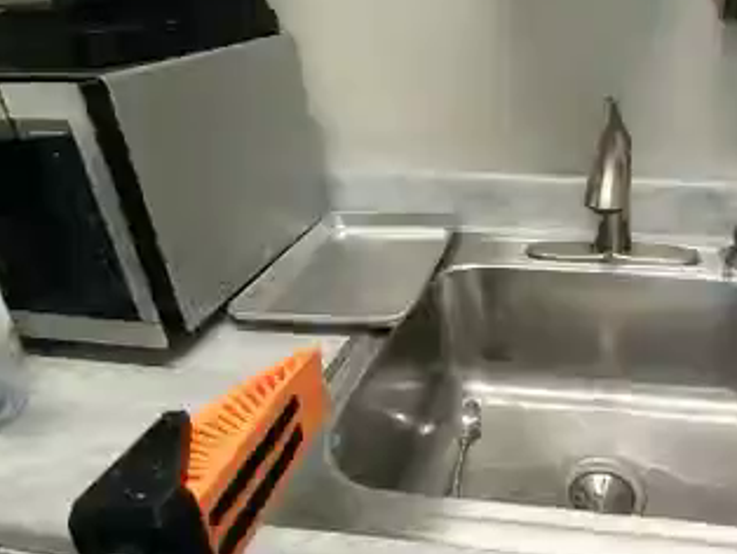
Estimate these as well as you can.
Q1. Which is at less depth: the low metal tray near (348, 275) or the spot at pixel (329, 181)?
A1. the low metal tray near (348, 275)

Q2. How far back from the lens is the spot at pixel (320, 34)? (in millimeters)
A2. 897 mm, roughly.

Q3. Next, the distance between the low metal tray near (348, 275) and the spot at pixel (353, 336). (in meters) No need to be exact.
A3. approx 0.15 m

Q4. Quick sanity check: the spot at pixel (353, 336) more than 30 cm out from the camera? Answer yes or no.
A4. yes

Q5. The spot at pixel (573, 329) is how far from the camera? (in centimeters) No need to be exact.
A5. The spot at pixel (573, 329) sits about 80 cm away.

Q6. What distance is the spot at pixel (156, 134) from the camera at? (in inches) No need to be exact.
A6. It's about 26 in away.

